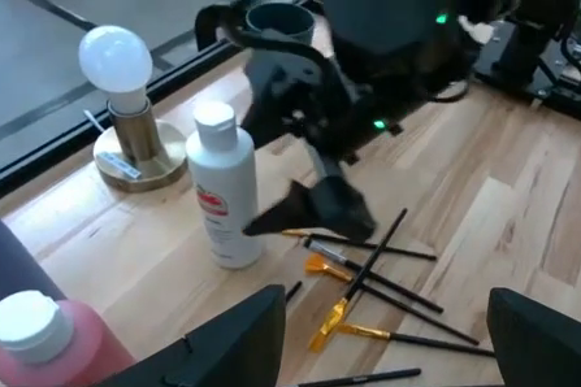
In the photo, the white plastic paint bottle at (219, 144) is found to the left of the gripper.
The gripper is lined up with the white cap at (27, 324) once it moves 15.3cm to the left and 4.4cm down.
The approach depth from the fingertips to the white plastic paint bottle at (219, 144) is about 20.3cm.
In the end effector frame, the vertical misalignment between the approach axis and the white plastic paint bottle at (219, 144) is 1.6cm up.
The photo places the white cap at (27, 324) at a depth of 18.6cm.
